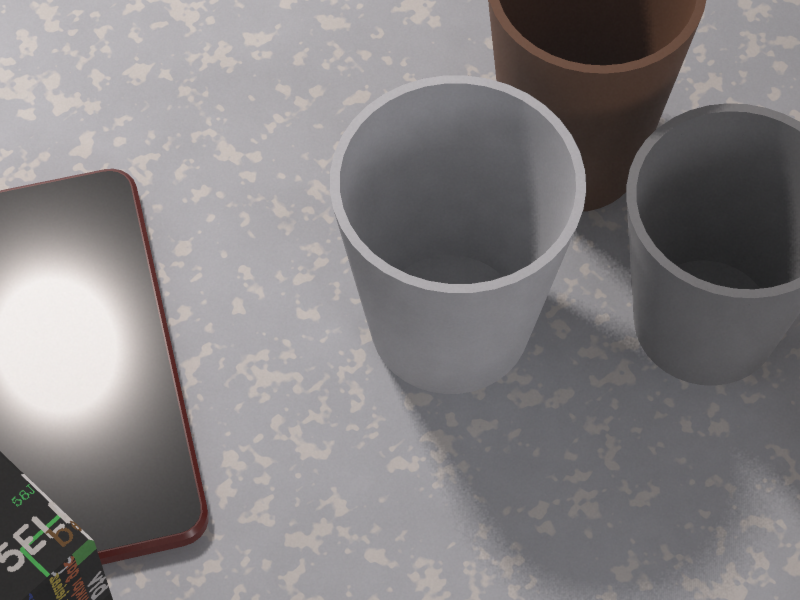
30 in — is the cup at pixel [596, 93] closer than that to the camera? yep
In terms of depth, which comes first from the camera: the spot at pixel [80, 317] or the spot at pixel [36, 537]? Between the spot at pixel [80, 317] and the spot at pixel [36, 537], the one closer to the camera is the spot at pixel [36, 537].
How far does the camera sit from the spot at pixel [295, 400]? In this image, the depth of the spot at pixel [295, 400] is roughly 27.1 in.
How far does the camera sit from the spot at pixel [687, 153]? In this image, the depth of the spot at pixel [687, 153] is roughly 26.1 in.
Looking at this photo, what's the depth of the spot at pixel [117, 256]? The z-distance from the camera to the spot at pixel [117, 256] is 27.8 in.
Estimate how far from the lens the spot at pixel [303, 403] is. Judging by eye, the spot at pixel [303, 403] is 27.1 in from the camera.
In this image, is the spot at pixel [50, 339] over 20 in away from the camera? yep
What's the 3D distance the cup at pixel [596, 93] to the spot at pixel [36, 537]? The distance separating the cup at pixel [596, 93] and the spot at pixel [36, 537] is roughly 9.7 in.
